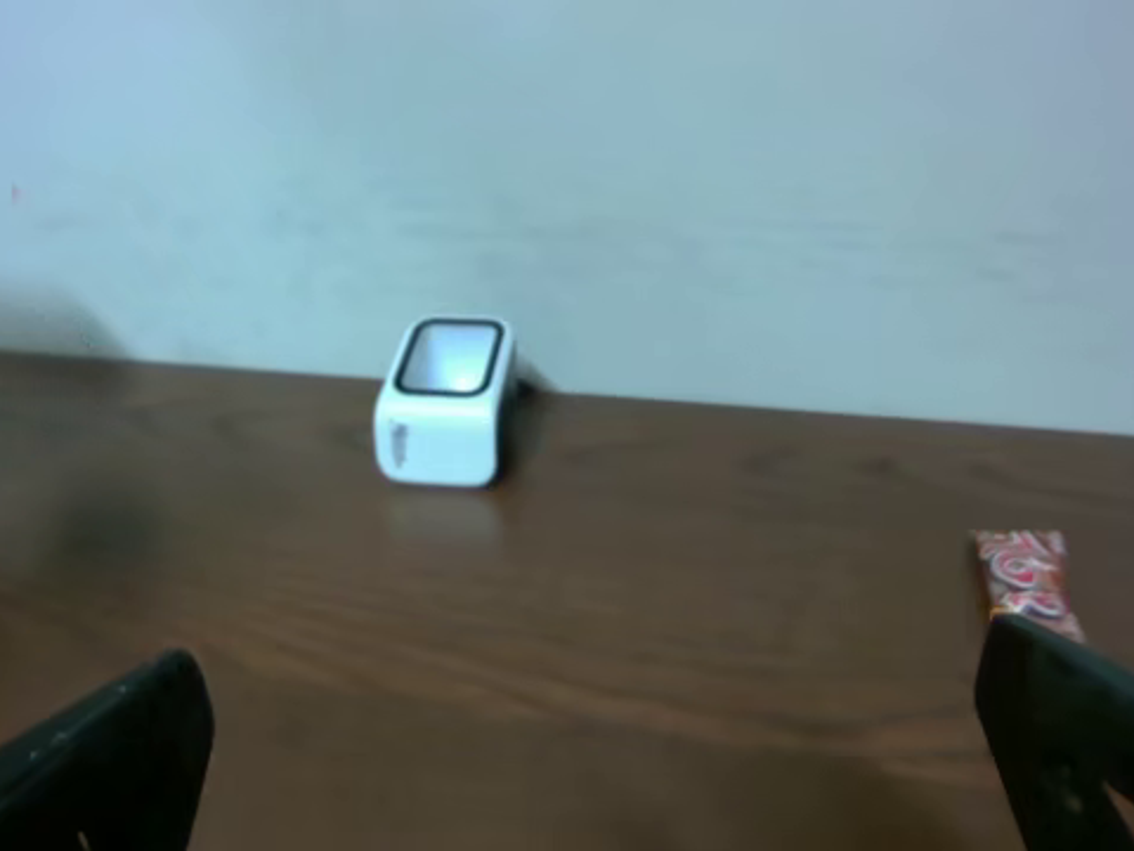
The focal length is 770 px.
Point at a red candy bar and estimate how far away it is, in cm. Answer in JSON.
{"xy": [1021, 556], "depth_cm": 43.2}
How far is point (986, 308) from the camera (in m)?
0.569
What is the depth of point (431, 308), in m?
0.667
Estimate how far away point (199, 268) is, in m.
0.697
